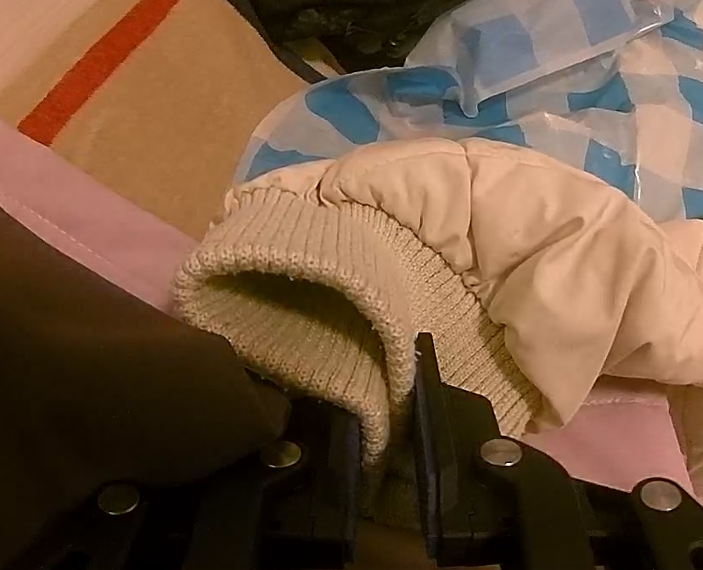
Operator: Quick one: depth of the surface at column 140, row 80? Reply in plain English.
Robot: Somewhere near 20.1 cm.
Operator: Find the real distance, not the image one, between the surface at column 524, row 328 and the surface at column 433, row 201. Reply in plain English.
Robot: Estimated: 3.9 cm.
Operator: Are the camera and the surface at column 489, row 295 separated by more than 30 cm? (yes/no)
Robot: No.
Operator: checking depth order, the surface at column 114, row 25 or the surface at column 433, row 201 nearer the camera? Reply in plain English.
Robot: The surface at column 433, row 201 is closer to the camera.
Operator: Quick one: depth of the surface at column 249, row 490? Reply in plain English.
Robot: 7.0 cm, roughly.
Operator: Quick one: depth of the surface at column 524, row 328? Reply in plain English.
Robot: Close to 12.2 cm.
Operator: What's the depth of the surface at column 289, row 346 in this frame? Reply in plain English.
Robot: It's 10.1 cm away.
